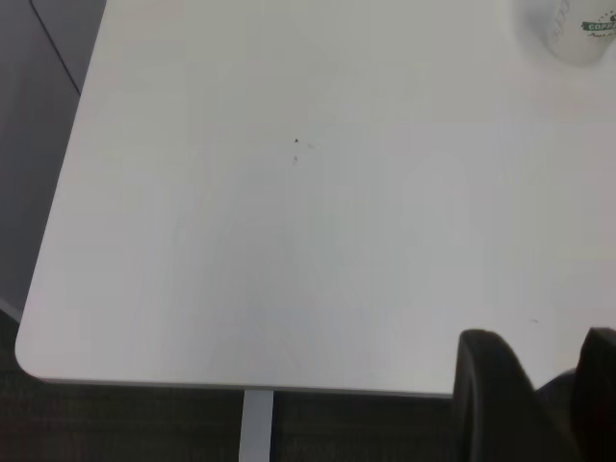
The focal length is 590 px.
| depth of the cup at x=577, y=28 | 55.4 centimeters |
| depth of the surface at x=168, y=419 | 116.1 centimeters |
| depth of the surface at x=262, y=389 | 46.7 centimeters |
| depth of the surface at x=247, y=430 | 112.0 centimeters |
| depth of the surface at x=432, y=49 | 60.5 centimeters |
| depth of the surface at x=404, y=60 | 59.9 centimeters |
